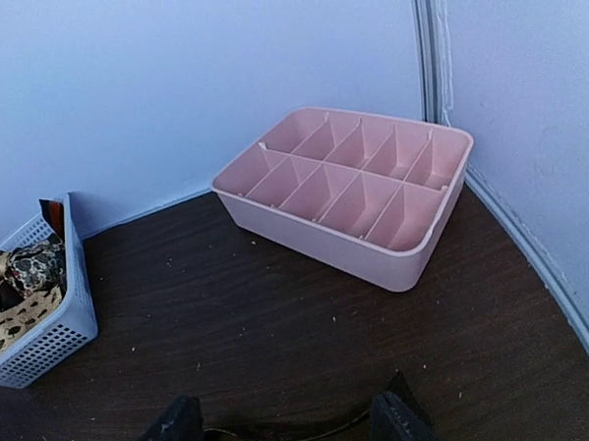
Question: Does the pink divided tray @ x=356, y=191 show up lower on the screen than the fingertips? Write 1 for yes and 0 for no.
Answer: 0.

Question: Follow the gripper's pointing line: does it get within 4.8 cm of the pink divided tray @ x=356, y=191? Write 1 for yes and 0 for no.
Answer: 0

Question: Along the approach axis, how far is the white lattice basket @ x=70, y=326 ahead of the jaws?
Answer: Around 23.1 cm forward.

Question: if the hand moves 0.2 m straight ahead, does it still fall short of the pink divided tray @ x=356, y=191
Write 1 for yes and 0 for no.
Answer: 1

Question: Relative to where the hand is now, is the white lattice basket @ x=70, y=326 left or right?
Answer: It's left for the white lattice basket @ x=70, y=326.

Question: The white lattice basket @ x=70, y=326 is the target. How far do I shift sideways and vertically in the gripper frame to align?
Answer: It's 27.9 cm left and 17.5 cm down.

